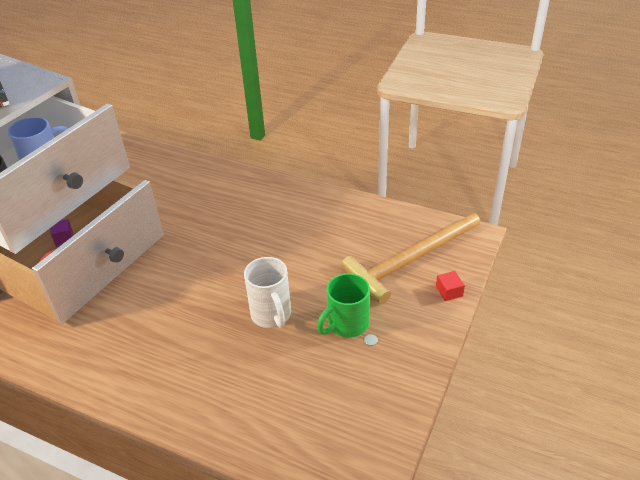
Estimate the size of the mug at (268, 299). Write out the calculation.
True span ≈ 12.0 cm
Endpoints: (264, 257), (271, 327)
Span in pixels = √((271 − 264)² + (327 − 257)²) = 70 px
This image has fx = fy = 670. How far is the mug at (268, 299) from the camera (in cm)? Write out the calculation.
Distance = focal length × true span ÷ span in pixels = 670 × 12.0 ÷ 70 = 114.9 cm
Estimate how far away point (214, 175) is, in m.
1.45
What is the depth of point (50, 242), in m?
1.29
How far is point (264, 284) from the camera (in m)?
1.15
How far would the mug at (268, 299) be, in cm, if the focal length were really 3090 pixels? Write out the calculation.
Distance = focal length × true span ÷ span in pixels = 3090 × 12.0 ÷ 70 = 529.7 cm
